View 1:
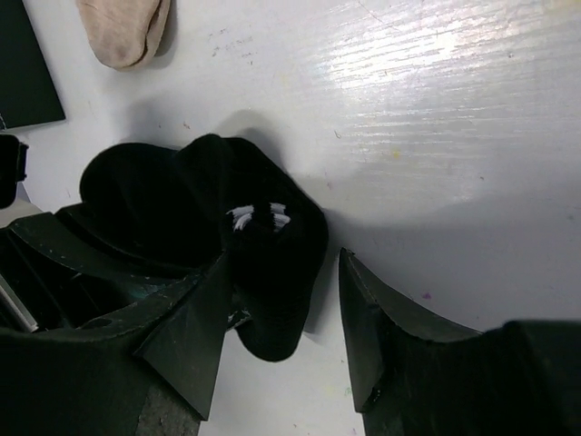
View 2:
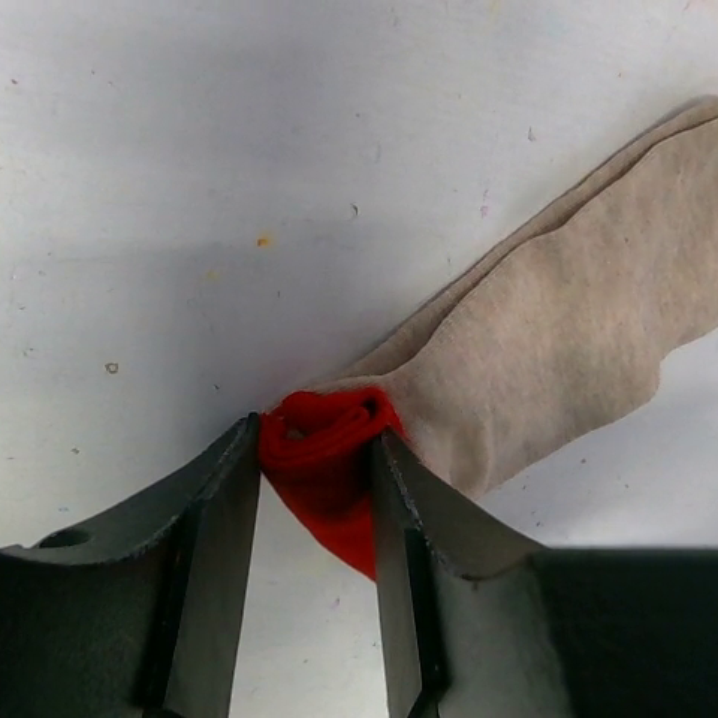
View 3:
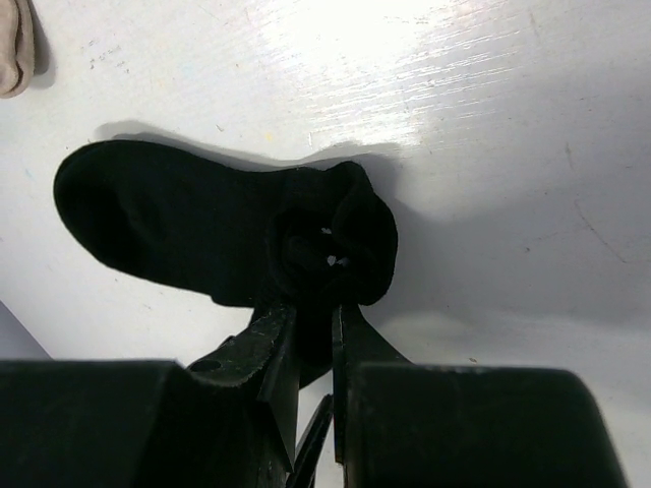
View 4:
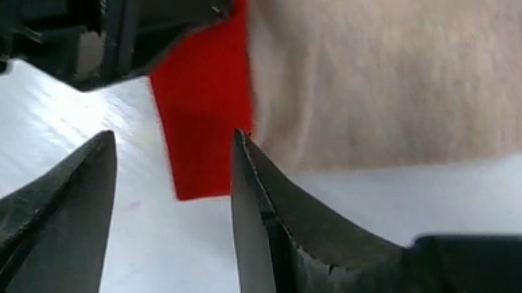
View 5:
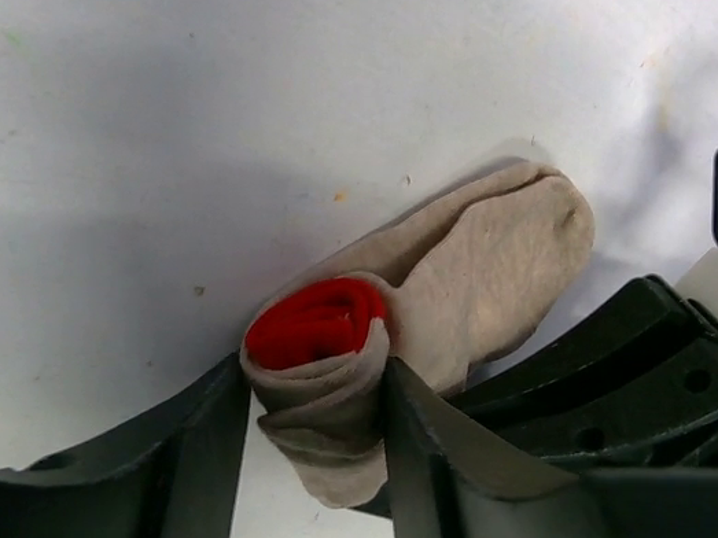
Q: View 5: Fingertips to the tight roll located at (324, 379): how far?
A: 17 mm.
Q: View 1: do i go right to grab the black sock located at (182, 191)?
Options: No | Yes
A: No
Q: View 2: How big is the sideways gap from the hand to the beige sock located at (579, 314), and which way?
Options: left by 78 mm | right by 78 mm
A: right by 78 mm
